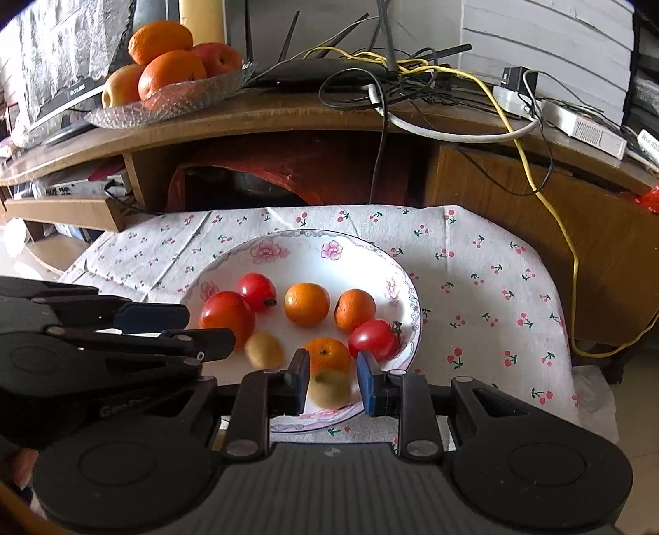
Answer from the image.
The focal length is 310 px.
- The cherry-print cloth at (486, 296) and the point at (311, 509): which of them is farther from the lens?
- The cherry-print cloth at (486, 296).
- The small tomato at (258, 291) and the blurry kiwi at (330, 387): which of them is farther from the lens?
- The small tomato.
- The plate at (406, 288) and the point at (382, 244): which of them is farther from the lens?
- The point at (382, 244).
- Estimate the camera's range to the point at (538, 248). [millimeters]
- About 291 mm.
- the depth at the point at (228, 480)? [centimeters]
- About 4.6 cm.
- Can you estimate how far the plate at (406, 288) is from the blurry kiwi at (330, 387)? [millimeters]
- About 94 mm.
